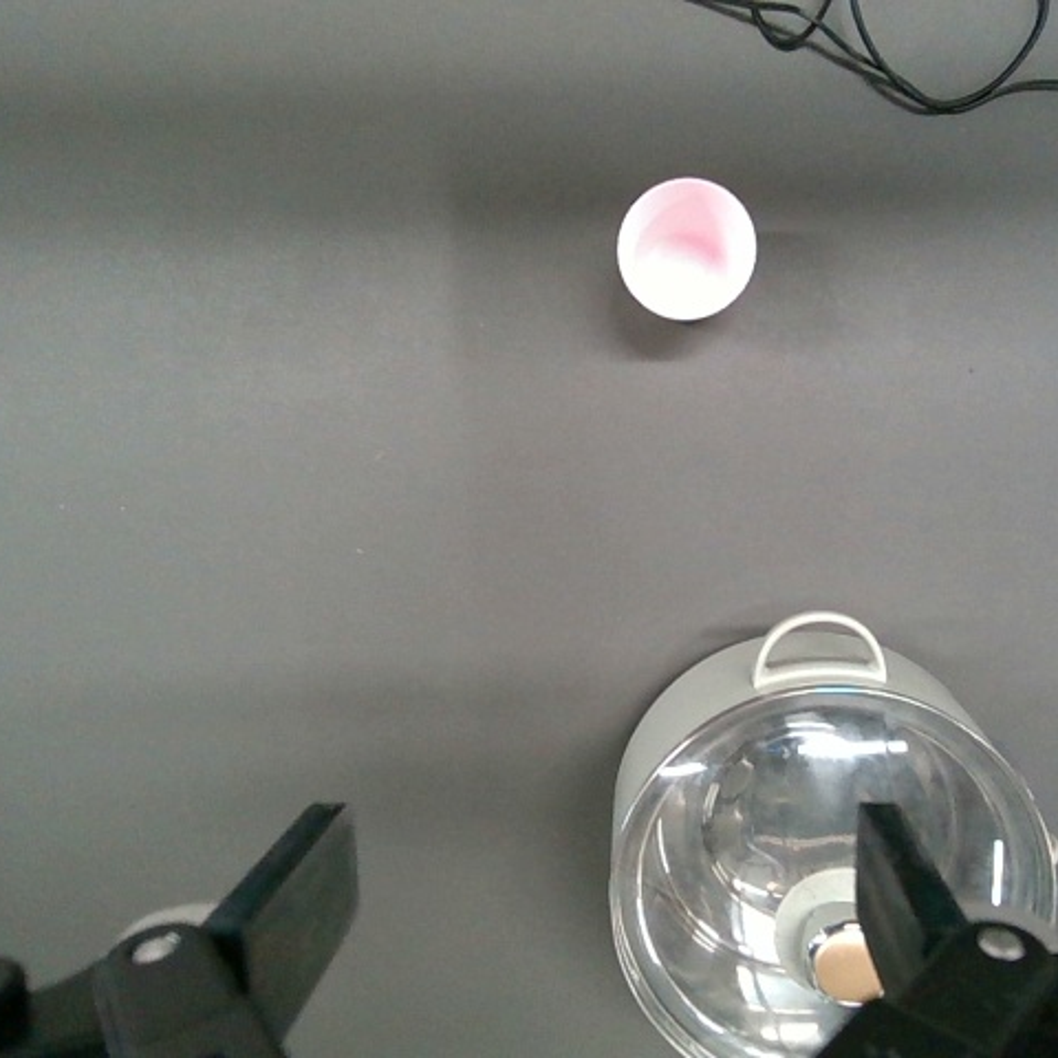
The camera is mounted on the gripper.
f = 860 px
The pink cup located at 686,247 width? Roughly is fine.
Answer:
In reality, the pink cup located at 686,247 is 77 mm wide.
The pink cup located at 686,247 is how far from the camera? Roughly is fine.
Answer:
The depth of the pink cup located at 686,247 is 523 mm.
